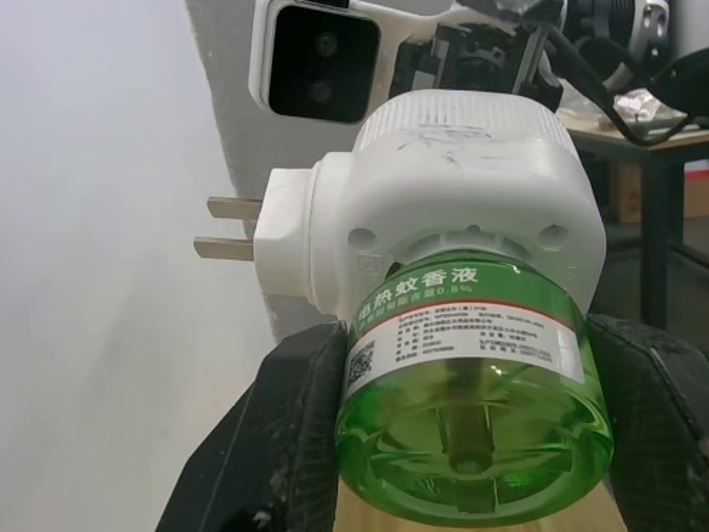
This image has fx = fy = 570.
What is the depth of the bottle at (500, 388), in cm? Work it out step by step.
True span ≈ 3.6 cm
Edges: (341, 388), (600, 388)
Span in the image = 600 - 341 = 259 px
Distance = focal length · true span / span in the image = 570 · 3.6 / 259 = 7.9 cm
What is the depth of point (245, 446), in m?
0.063
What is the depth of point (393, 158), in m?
0.101
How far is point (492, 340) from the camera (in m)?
0.074
